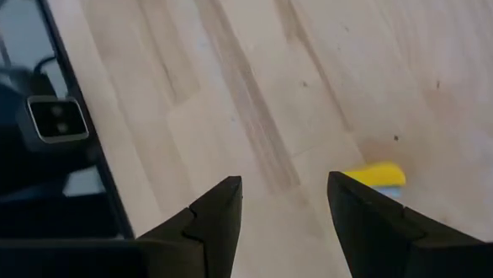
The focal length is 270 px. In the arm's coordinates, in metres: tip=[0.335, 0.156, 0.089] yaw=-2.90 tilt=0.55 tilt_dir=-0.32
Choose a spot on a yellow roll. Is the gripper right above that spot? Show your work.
Yellow roll: at (377, 174)
Where the gripper would land: (332, 155)
Gap right in the image: about 0.030 m
Gap up in the image: about -0.009 m
Image right, in the arm's axes = (cos(yaw), sin(yaw)) = (cos(-2.90), sin(-2.90)) = (-0.971, -0.239)
Image up, in the arm's axes = (-sin(yaw), cos(yaw)) = (0.239, -0.971)
Move = gap right * image right + gap up * image up = 0.030 * (-0.971, -0.239) + (-0.009) * (0.239, -0.971) = (-0.031, 0.002) m
Goal = tip + move = (0.335, 0.156) + (-0.031, 0.002) = (0.304, 0.158) m
Distance to move = sqrt((-0.031)^2 + 0.002^2) = 0.031 m
Lined up (within 0.02 m)? 0.031 >= 0.02, so no
